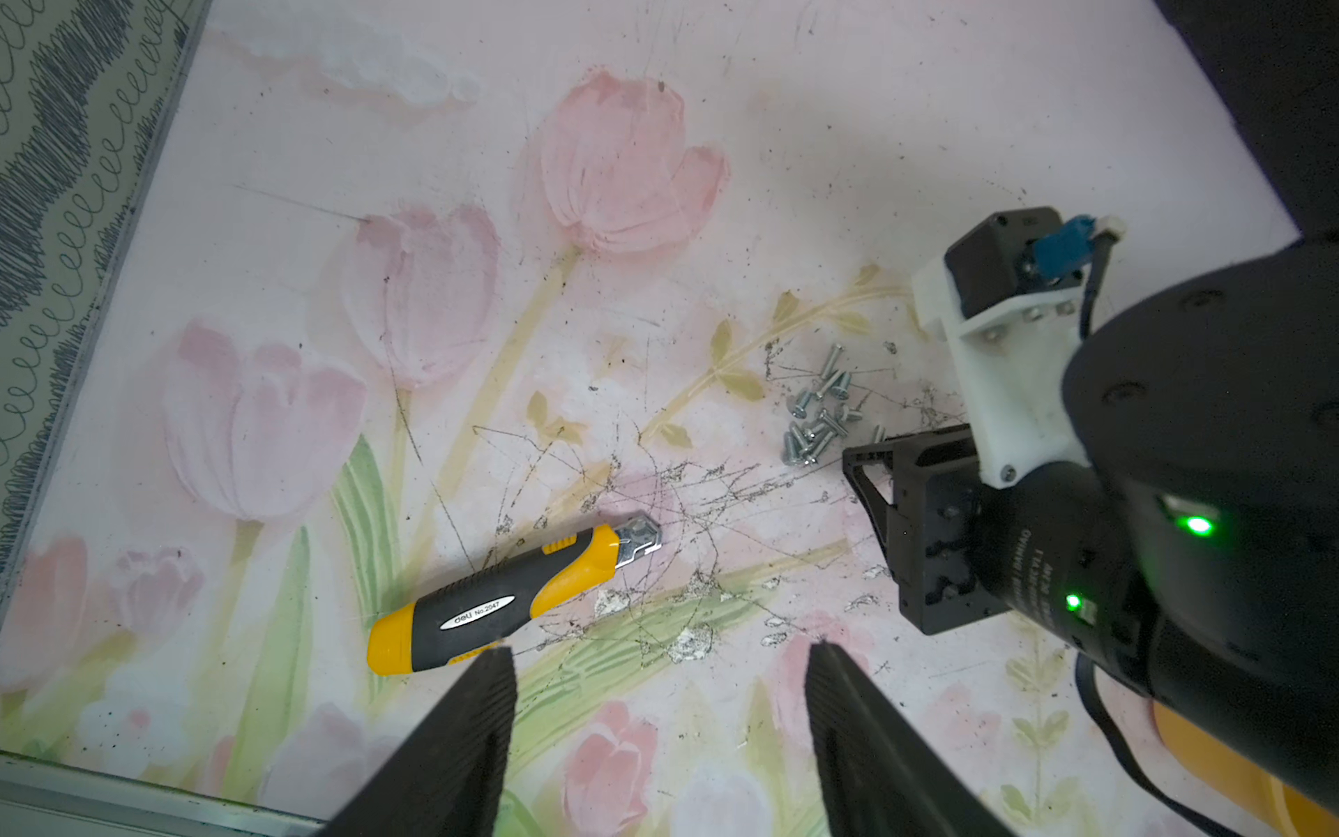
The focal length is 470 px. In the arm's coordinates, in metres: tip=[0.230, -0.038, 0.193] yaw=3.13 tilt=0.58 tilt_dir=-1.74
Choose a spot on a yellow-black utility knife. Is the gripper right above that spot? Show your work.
Yellow-black utility knife: pixel (476, 612)
Going straight down, the gripper lands at: (631, 539)
Gap right in the picture ≈ -0.080 m
Gap up in the picture ≈ -0.031 m
Picture right, in the arm's axes = (cos(yaw), sin(yaw)) = (cos(3.13), sin(3.13)) = (-1.000, 0.012)
Picture up, in the arm's axes = (-sin(yaw), cos(yaw)) = (-0.012, -1.000)
Move = gap right × picture right + gap up × picture up = -0.080 × (-1.000, 0.012) + (-0.031) × (-0.012, -1.000) = (0.080, 0.030) m
Goal = tip + move = (0.230, -0.038) + (0.080, 0.030) = (0.310, -0.008) m
Length of the move = √(0.080² + 0.030²) = 0.085 m
Lined up (within 0.02 m)? 0.085 ≥ 0.02, so no
